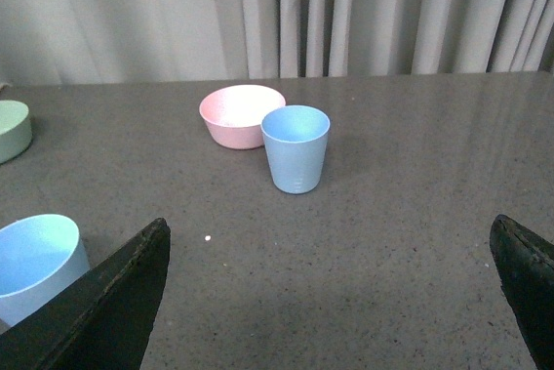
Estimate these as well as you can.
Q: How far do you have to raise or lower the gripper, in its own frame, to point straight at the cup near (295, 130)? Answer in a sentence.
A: The gripper's vertical error to the cup near (295, 130), expressed in its own frame, is 15.5 centimeters down.
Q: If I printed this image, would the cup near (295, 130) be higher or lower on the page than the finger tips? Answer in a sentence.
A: The cup near (295, 130) is higher in the image.
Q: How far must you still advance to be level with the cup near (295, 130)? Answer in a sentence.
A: Counting only the direction the gripper points, the cup near (295, 130) is ahead of the jaw tips by 33.6 centimeters.
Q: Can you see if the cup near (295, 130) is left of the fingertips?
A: yes
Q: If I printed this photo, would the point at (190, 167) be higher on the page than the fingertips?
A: Yes.
